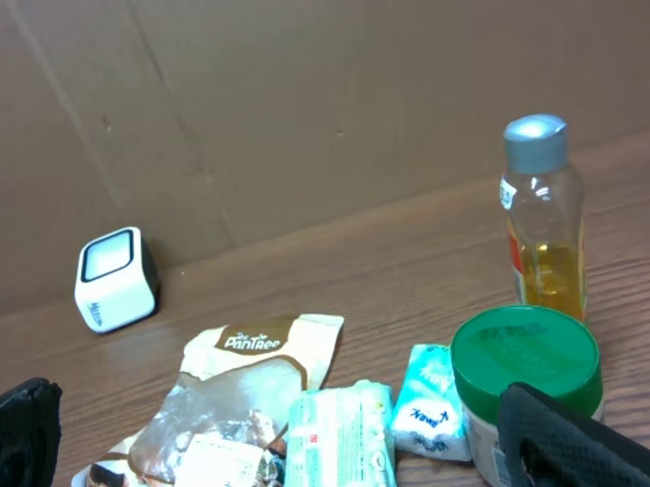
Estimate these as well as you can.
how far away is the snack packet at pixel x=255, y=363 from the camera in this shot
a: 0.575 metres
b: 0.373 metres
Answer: b
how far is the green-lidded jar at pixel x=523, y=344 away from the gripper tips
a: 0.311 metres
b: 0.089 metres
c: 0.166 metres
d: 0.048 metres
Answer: c
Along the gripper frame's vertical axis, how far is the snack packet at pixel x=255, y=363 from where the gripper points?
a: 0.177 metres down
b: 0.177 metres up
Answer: a
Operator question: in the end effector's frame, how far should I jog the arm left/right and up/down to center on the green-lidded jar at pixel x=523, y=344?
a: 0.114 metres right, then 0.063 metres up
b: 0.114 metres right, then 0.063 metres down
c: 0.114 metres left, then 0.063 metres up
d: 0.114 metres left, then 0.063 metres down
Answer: b
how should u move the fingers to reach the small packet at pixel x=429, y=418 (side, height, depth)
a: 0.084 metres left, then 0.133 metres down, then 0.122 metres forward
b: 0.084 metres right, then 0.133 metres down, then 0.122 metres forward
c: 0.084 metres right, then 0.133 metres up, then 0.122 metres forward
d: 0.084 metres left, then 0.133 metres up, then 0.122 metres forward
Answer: b
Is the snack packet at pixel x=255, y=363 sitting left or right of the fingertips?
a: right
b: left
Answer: b
